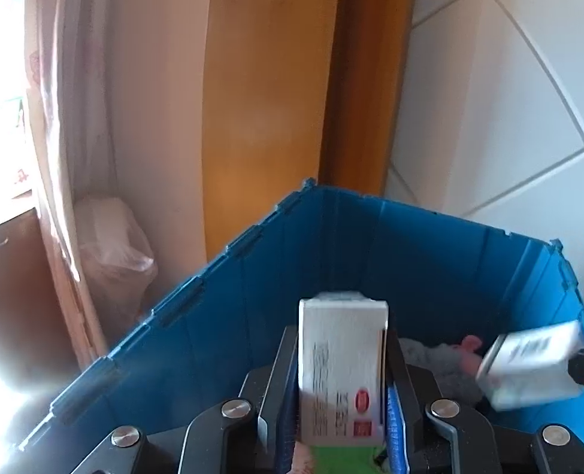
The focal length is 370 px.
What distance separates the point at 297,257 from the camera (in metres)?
0.537

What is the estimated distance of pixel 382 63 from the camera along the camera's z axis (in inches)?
25.06

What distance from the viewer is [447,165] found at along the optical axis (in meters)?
0.759

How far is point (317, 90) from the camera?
67.2cm

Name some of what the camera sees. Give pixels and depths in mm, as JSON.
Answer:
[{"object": "white long box", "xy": [342, 371], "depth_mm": 93}]

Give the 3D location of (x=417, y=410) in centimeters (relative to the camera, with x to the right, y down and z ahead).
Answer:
(2.8, 4.0, 7.5)

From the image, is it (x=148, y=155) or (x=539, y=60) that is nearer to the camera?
(x=539, y=60)

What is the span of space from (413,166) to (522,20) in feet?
1.386

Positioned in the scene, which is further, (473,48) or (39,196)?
(39,196)

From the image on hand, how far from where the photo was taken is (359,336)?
9.7 centimetres

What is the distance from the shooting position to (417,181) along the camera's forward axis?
0.807 m

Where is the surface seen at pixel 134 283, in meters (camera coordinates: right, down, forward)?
(-0.520, 0.150, 1.130)

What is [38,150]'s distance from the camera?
902mm

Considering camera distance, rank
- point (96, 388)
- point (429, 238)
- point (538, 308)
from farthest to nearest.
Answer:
point (429, 238) → point (538, 308) → point (96, 388)

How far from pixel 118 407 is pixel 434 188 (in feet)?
2.495

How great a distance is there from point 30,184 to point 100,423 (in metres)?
1.288

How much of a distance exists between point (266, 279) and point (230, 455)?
0.384m

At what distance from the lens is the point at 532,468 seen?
0.055 meters
